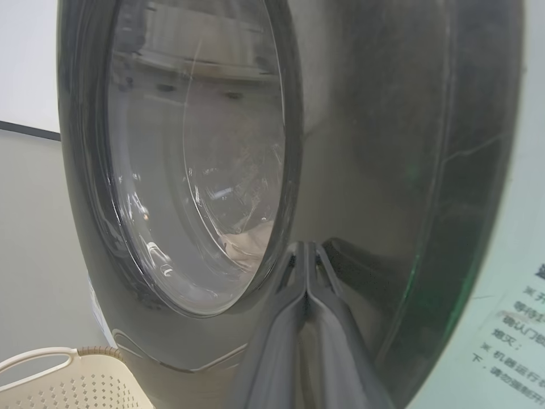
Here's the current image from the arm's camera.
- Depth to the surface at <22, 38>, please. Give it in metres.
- around 1.201 m
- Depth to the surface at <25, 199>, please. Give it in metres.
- around 0.892 m
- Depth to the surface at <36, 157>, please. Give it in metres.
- around 1.132 m
